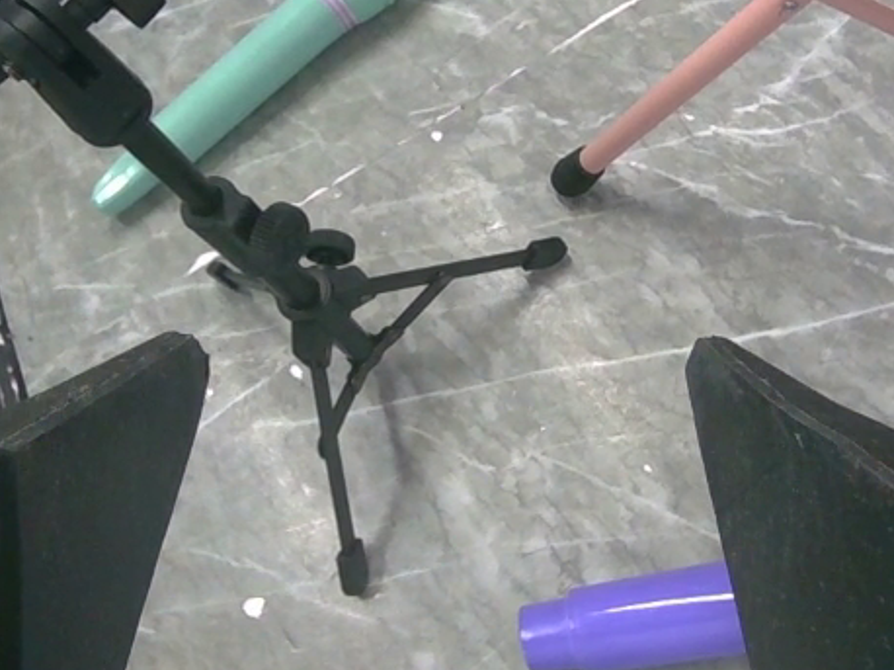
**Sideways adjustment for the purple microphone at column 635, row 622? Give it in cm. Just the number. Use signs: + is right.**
6.5

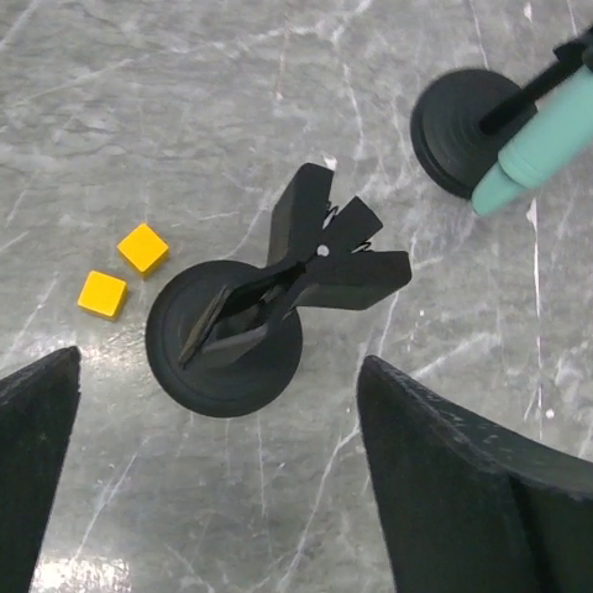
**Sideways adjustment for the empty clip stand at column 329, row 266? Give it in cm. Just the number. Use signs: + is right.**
3.3

